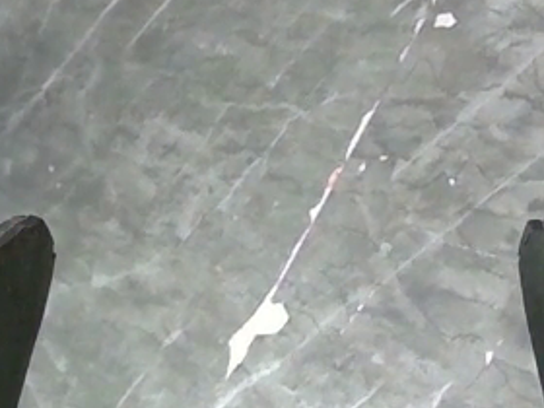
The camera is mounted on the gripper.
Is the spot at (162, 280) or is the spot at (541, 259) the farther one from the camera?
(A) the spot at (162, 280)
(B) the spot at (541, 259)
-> (A)
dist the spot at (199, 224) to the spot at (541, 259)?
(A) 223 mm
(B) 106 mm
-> (A)
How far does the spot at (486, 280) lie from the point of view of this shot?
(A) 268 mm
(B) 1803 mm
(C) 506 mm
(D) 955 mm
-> (A)
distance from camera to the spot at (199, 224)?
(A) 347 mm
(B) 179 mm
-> (A)
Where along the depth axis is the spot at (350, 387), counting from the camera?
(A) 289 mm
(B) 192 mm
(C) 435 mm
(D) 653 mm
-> (A)
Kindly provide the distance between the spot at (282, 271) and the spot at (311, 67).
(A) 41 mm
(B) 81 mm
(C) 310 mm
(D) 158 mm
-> (B)
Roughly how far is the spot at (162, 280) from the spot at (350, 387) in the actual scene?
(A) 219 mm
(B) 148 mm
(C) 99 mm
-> (C)
